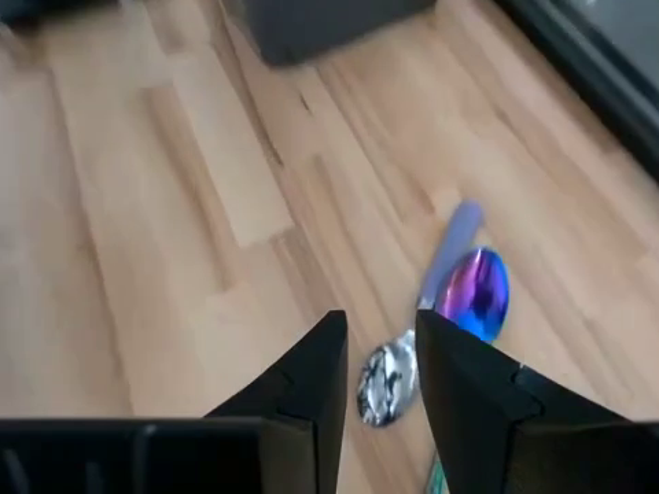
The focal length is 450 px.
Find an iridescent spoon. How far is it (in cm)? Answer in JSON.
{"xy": [390, 372], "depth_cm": 26.9}
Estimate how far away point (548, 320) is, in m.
0.284
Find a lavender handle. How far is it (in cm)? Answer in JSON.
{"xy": [466, 220], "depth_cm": 31.1}
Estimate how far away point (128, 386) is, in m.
0.272
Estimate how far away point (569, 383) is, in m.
0.268
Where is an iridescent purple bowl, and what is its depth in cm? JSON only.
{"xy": [475, 290], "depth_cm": 26.5}
